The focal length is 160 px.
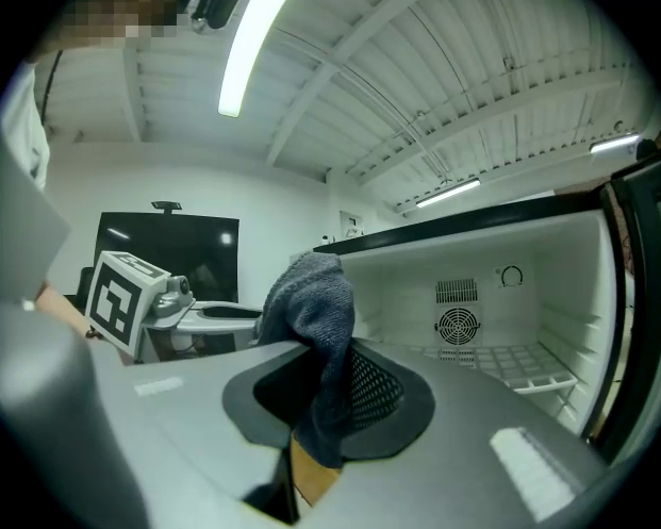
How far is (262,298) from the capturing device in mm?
1617

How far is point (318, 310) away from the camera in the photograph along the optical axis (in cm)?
8.6

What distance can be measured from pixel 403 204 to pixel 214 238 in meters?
3.79

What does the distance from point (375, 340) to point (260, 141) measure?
2.36 m

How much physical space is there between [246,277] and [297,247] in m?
0.70

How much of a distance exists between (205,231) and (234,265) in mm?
364

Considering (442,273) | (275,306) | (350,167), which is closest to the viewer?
(275,306)

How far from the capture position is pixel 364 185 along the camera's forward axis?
2555 mm

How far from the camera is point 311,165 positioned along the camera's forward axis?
7.319 ft

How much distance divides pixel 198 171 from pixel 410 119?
2495 millimetres

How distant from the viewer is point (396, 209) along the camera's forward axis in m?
3.65

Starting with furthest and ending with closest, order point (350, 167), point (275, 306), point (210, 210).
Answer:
point (350, 167) > point (210, 210) > point (275, 306)

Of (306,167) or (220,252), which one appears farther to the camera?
(306,167)

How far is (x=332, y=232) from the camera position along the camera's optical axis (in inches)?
85.08

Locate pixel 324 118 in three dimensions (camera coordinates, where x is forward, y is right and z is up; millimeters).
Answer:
(1419, -82, 1633)

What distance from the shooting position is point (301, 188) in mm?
2118

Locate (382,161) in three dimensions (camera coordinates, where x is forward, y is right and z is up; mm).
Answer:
(2154, 804, 1599)

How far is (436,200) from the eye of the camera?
248.0 cm

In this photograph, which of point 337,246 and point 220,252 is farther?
point 220,252

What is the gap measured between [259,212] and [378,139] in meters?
1.78

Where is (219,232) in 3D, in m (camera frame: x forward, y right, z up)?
(1.151, -0.901, 0.253)

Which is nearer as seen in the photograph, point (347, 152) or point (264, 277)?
point (264, 277)

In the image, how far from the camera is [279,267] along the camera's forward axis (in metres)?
1.78
